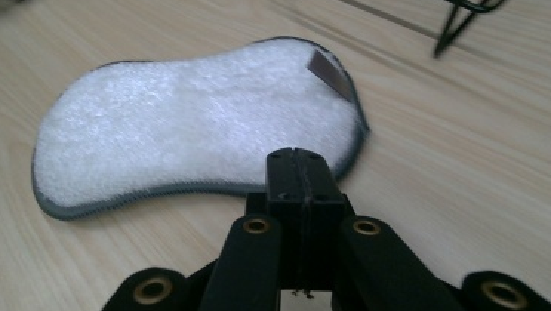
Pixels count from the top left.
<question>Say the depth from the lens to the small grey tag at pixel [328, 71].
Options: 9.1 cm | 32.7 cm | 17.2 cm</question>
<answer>17.2 cm</answer>
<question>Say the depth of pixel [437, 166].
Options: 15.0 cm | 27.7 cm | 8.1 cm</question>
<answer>15.0 cm</answer>
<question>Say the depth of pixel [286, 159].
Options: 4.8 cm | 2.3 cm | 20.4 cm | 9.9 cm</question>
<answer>9.9 cm</answer>
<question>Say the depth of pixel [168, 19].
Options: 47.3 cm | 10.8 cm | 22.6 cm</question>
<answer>22.6 cm</answer>
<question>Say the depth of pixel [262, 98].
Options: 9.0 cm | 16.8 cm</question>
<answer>16.8 cm</answer>
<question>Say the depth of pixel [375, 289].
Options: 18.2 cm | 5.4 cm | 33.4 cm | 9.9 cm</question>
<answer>5.4 cm</answer>
